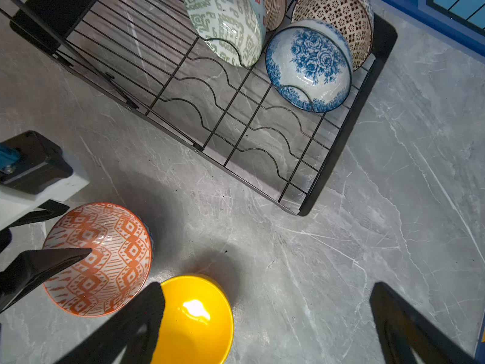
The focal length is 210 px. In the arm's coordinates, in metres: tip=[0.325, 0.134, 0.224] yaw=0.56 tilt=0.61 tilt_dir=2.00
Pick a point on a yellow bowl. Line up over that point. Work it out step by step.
Yellow bowl: at (194, 318)
Where the gripper would land: (255, 233)
Error right in the picture ≈ -0.081 m
Error up in the picture ≈ -0.100 m
Picture right, in the arm's axes = (cos(yaw), sin(yaw)) = (cos(0.56), sin(0.56)) = (0.847, 0.531)
Picture up, in the arm's axes = (-sin(yaw), cos(yaw)) = (-0.531, 0.847)
Move = error right · picture right + error up · picture up = -0.081 · (0.847, 0.531) + (-0.100) · (-0.531, 0.847) = (-0.016, -0.128) m
New position = tip + move = (0.325, 0.134) + (-0.016, -0.128) = (0.309, 0.006) m
Length of the move = √((-0.016)² + (-0.128)²) = 0.129 m
Lined up before moving (within 0.02 m)? 0.129 ≥ 0.02, so no
